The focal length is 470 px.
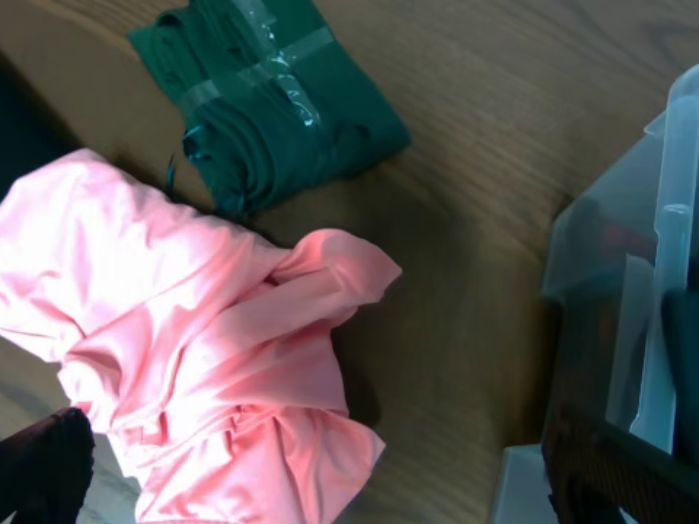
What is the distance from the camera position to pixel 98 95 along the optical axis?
0.321m

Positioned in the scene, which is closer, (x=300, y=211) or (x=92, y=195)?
(x=92, y=195)

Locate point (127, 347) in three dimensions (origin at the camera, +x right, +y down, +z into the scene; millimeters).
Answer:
(-113, 43, 230)

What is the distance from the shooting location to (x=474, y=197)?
347 millimetres

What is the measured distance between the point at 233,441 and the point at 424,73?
0.299m

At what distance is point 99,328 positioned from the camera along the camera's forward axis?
23.4 centimetres

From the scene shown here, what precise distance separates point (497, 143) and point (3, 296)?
33.6cm

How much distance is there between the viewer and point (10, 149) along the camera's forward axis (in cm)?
25.6

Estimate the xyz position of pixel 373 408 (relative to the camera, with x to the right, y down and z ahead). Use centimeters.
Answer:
(1.4, 8.9, 28.9)

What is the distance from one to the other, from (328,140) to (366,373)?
0.147 meters

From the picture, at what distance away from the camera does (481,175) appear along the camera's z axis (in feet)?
1.160

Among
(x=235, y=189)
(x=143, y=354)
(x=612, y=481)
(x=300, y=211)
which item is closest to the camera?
(x=612, y=481)

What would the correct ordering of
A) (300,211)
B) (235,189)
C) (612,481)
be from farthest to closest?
(300,211)
(235,189)
(612,481)

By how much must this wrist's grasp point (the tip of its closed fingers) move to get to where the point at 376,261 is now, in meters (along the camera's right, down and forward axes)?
(0.023, -0.034, 0.151)

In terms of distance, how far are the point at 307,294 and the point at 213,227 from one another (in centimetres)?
6.7

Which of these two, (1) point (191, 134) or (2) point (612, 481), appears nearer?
(2) point (612, 481)

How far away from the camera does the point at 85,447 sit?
90 mm

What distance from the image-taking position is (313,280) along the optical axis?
253 mm

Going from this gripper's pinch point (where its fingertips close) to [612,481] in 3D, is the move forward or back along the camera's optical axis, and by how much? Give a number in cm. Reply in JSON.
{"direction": "back", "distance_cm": 1.7}

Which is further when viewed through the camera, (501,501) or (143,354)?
(501,501)

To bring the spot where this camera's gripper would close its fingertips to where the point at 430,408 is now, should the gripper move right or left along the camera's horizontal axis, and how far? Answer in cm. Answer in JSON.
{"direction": "right", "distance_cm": 5.8}

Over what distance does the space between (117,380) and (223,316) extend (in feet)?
0.196

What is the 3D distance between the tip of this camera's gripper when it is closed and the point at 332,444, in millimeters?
164

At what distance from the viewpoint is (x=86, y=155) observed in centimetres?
25.8

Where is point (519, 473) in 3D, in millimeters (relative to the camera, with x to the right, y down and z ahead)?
(100, 126, 289)

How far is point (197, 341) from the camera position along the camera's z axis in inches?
9.23

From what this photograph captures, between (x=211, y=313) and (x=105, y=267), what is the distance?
0.063 metres
